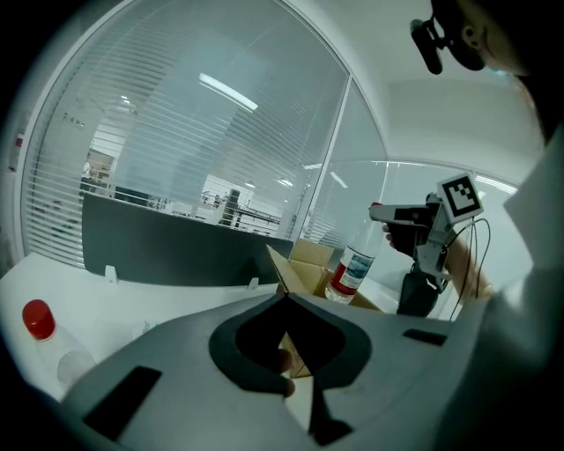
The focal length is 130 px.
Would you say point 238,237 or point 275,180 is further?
point 275,180

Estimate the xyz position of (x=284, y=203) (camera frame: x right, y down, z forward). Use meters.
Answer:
(0.001, -0.107, 0.645)

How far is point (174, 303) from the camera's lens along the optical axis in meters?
0.30

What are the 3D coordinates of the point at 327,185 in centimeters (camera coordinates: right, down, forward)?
(26.6, -24.8, 77.5)

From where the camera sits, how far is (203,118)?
0.34m

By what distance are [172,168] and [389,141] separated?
217.1cm

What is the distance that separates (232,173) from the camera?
1.515 feet

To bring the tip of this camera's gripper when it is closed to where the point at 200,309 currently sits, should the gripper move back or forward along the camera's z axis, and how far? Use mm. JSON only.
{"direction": "forward", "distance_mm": 221}

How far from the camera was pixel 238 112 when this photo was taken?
393mm

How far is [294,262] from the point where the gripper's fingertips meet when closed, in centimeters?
38.8

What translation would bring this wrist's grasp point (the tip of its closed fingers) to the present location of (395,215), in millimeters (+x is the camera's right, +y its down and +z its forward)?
(176, -70, 72)

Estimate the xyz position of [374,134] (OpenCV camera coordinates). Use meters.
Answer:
(0.978, -0.986, 1.095)

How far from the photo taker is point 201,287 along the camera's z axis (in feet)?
1.38

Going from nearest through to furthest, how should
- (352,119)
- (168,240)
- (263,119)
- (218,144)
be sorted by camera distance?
(168,240) → (218,144) → (263,119) → (352,119)

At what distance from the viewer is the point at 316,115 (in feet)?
1.96

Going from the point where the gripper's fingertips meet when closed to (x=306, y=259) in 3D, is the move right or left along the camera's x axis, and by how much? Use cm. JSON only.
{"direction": "right", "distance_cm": 7.8}

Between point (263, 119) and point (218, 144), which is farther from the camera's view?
point (263, 119)

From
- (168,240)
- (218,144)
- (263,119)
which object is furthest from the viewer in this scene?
(263,119)

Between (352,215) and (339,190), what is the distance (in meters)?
0.35

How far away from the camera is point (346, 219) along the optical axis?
3.464 ft

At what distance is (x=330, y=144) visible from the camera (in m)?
0.70

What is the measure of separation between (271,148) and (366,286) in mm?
1375

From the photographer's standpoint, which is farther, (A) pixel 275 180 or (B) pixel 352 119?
(B) pixel 352 119

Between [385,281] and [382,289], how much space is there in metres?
0.27

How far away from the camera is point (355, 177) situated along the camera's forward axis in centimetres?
98.8

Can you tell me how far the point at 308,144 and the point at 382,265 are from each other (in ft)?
5.34

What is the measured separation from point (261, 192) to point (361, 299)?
21.29 inches
